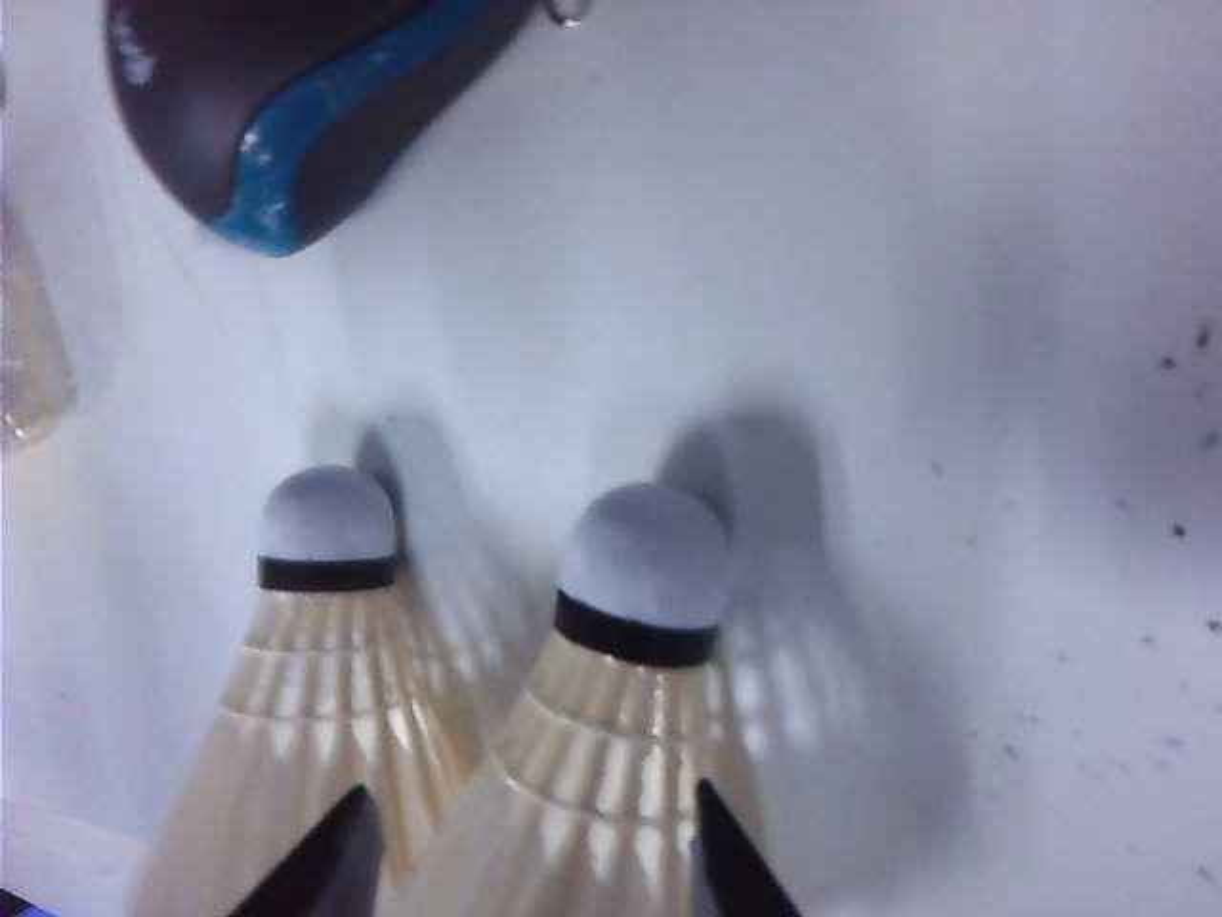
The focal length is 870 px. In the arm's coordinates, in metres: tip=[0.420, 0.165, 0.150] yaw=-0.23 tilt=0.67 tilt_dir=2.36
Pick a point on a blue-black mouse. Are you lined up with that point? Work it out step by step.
Blue-black mouse: at (287, 96)
Where the gripper would land, going straight down: (721, 657)
Error right in the picture ~ -0.069 m
Error up in the picture ~ 0.081 m
Picture right, in the arm's axes = (cos(yaw), sin(yaw)) = (cos(-0.23), sin(-0.23)) = (0.974, -0.228)
Picture up, in the arm's axes = (-sin(yaw), cos(yaw)) = (0.228, 0.974)
Move = error right * picture right + error up * picture up = -0.069 * (0.974, -0.228) + 0.081 * (0.228, 0.974) = (-0.049, 0.095) m
Goal = tip + move = (0.420, 0.165) + (-0.049, 0.095) = (0.371, 0.260) m
Length of the move = sqrt((-0.049)**2 + 0.095**2) = 0.107 m
Lined up (within 0.02 m)? 0.107 >= 0.02, so no
